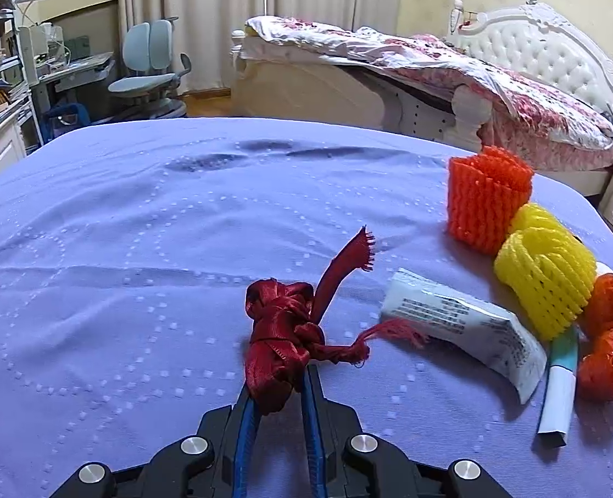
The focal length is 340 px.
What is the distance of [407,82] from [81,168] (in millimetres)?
744

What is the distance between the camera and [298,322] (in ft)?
0.413

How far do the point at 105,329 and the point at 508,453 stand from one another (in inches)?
8.02

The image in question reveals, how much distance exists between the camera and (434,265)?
0.203 meters

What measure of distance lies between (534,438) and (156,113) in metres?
2.456

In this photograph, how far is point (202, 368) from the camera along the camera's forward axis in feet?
0.445

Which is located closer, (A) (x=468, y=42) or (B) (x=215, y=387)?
(B) (x=215, y=387)

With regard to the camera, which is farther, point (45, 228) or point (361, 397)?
point (45, 228)

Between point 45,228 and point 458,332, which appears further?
point 45,228

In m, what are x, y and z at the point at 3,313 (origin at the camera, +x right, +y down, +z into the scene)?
(-0.185, 0.031, 0.142)

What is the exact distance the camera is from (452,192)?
0.216 metres

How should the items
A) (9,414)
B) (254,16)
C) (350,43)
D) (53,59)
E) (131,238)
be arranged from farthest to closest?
(254,16) → (53,59) → (350,43) → (131,238) → (9,414)

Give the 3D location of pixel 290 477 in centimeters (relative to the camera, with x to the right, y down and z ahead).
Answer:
(-0.5, 8.3, 10.3)

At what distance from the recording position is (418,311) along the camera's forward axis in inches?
5.98

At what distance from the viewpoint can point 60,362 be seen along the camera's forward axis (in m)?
0.126

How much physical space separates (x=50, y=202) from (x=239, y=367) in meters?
0.241

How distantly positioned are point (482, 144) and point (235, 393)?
777 mm

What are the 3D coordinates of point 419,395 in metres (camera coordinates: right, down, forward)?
(0.052, 0.063, 0.134)

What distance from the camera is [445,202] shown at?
0.265 metres

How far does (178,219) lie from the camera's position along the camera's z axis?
0.719 feet

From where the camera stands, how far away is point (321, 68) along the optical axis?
1.129 meters

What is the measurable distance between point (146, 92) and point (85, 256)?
2.081 m

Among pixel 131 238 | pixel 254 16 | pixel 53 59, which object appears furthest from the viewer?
pixel 254 16
